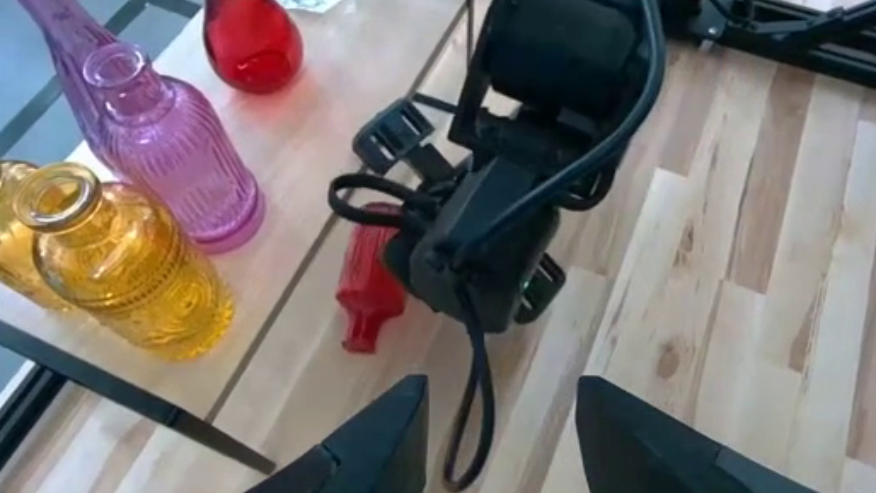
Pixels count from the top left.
- Quick question, how long is the yellow vase near <118, 260>?
Options: 212 mm | 129 mm
- 129 mm
- Report the depth value at the yellow vase near <118, 260>.
Options: 247 mm | 416 mm | 147 mm
- 247 mm
- What width must the gripper clear to close on the yellow vase near <118, 260>?
Options: 175 mm | 86 mm | 60 mm | 122 mm
- 60 mm
- what is distance of the red vase near <249, 29> to the camera
Options: 378 mm | 648 mm
- 378 mm
